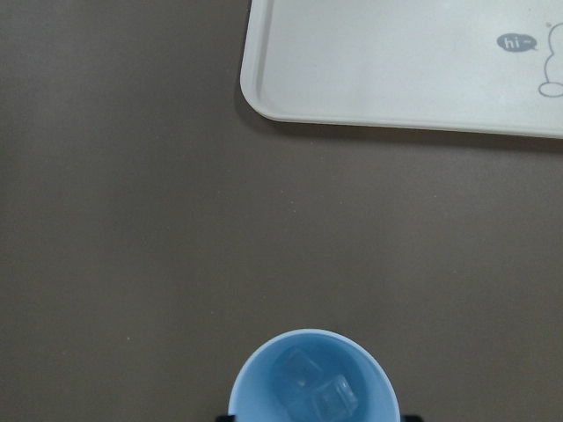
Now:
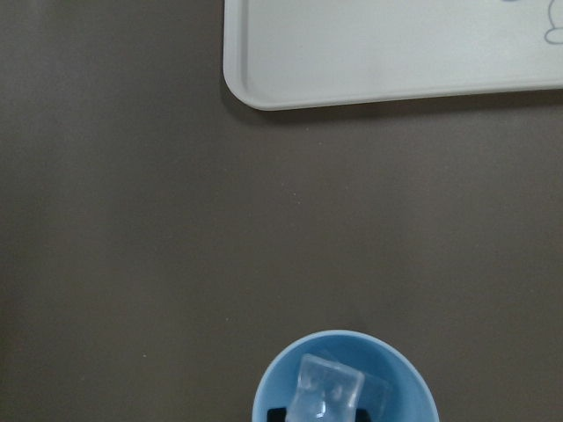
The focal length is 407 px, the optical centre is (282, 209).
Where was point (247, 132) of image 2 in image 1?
[255, 138]
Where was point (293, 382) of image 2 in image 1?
[271, 374]
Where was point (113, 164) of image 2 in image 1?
[122, 151]
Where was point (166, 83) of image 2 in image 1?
[184, 81]
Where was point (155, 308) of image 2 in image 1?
[145, 292]
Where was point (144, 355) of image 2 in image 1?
[129, 336]
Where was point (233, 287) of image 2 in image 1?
[223, 282]
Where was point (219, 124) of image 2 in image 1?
[229, 127]
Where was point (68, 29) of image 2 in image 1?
[96, 17]
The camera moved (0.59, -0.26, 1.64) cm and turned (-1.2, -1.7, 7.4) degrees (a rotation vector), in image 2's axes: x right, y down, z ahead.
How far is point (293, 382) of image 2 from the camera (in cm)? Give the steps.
In image 1: (271, 374)
Lens distortion: small
Without the rotation = (271, 374) rotated by (1.2, 1.7, -7.4) degrees = (304, 364)
Disparity in y = 364 - 382 = -18 px
Pixels from centre = 364 - 209 = 155 px
Depth = (focal length × move down - pixels from centre × move ahead) / disparity = (407 × (-0.26) - 155 × 1.64) / (-18) = (-105.82 - 254.2) / (-18) = -360.02 / (-18) = 20.0 cm
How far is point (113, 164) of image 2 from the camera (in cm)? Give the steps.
In image 1: (122, 151)
Lens distortion: small
Without the rotation = (122, 151) rotated by (1.2, 1.7, -7.4) degrees = (129, 163)
Disparity in x = 129 - 113 = 16 px
Pixels from centre = 129 - 282 = -153 px
Depth = (focal length × move right - pixels from centre × move ahead) / disparity = (407 × 0.59 - (-153) × 1.64) / 16 = (240.13 - (-250.92)) / 16 = 491.05 / 16 = 30.7 cm
